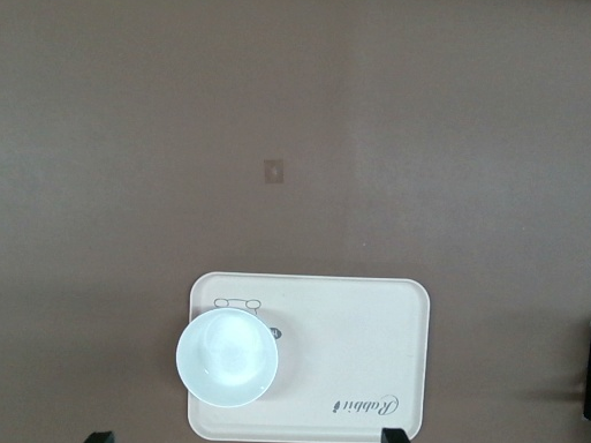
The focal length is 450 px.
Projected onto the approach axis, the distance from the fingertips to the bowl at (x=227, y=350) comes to 39 cm.
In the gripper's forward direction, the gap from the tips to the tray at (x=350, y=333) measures 41 cm.
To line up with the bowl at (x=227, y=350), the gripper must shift left.
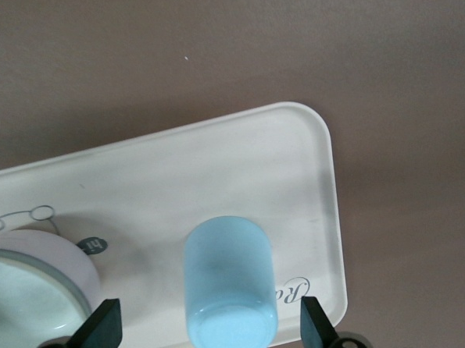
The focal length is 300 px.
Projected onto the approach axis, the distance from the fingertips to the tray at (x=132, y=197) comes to 7 cm.
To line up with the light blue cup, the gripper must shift right.
